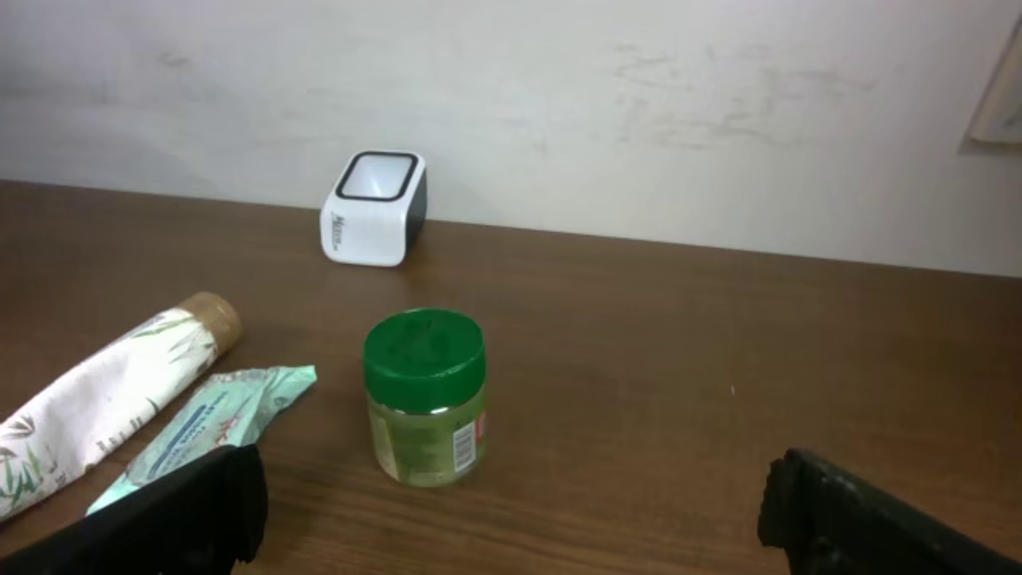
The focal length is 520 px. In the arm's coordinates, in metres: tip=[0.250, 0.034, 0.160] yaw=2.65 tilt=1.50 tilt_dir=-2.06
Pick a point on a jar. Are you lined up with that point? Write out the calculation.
Jar: at (423, 353)
Going straight down, the gripper lands: below the picture
Offset right in the picture: about -0.044 m
Offset up in the picture: about 0.156 m
Picture right, in the arm's axes = (cos(yaw), sin(yaw)) = (cos(2.65), sin(2.65)) = (-0.882, 0.472)
Picture up, in the arm's axes = (-sin(yaw), cos(yaw)) = (-0.472, -0.882)
Move = offset right * picture right + offset up * picture up = -0.044 * (-0.882, 0.472) + 0.156 * (-0.472, -0.882) = (-0.035, -0.158) m
New position = tip + move = (0.250, 0.034) + (-0.035, -0.158) = (0.215, -0.124) m
Distance to move = sqrt((-0.035)^2 + (-0.158)^2) = 0.162 m
Lined up (within 0.02 m)? 0.162 >= 0.02, so no
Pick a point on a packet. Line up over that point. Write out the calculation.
Packet: at (240, 400)
Going straight down, the gripper lands: below the picture
Offset right in the picture: about -0.155 m
Offset up in the picture: about 0.165 m
Picture right, in the arm's axes = (cos(yaw), sin(yaw)) = (cos(2.65), sin(2.65)) = (-0.882, 0.472)
Picture up, in the arm's axes = (-sin(yaw), cos(yaw)) = (-0.472, -0.882)
Move = offset right * picture right + offset up * picture up = -0.155 * (-0.882, 0.472) + 0.165 * (-0.472, -0.882) = (0.059, -0.219) m
New position = tip + move = (0.250, 0.034) + (0.059, -0.219) = (0.309, -0.185) m
Distance to move = sqrt(0.059^2 + (-0.219)^2) = 0.227 m
Lined up to begin with (within 0.02 m)? 0.227 >= 0.02, so no
